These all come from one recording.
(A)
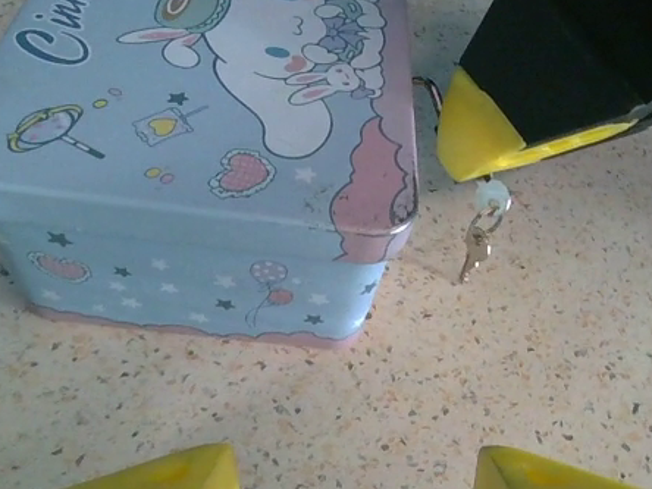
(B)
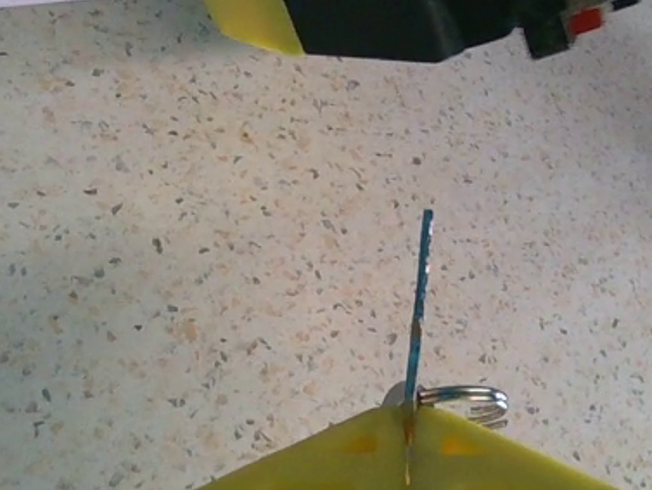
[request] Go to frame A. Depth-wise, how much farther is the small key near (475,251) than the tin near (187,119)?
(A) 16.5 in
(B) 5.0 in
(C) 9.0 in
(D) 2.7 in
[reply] D
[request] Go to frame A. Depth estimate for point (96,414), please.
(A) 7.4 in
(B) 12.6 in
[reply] A
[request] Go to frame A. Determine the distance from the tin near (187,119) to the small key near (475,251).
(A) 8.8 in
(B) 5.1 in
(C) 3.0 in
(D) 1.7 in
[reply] B
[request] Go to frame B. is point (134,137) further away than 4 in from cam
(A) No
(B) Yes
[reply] B
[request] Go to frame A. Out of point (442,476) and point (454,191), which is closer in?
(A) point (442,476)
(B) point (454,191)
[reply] A
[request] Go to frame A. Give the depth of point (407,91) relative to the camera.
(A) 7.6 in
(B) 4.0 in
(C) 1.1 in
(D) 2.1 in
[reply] A
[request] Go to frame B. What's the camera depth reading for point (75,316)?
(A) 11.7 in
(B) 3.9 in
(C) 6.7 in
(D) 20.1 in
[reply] C
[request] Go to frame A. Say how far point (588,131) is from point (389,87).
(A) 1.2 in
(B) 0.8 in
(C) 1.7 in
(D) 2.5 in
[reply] D
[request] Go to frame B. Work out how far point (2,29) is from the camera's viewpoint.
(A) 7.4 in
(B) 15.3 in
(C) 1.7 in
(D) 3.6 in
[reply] A
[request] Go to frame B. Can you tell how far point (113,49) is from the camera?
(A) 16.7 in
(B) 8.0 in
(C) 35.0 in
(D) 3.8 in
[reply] B
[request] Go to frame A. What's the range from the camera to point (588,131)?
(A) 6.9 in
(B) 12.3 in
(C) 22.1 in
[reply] A
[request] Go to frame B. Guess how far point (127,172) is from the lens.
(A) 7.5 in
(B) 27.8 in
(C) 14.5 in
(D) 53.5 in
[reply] A
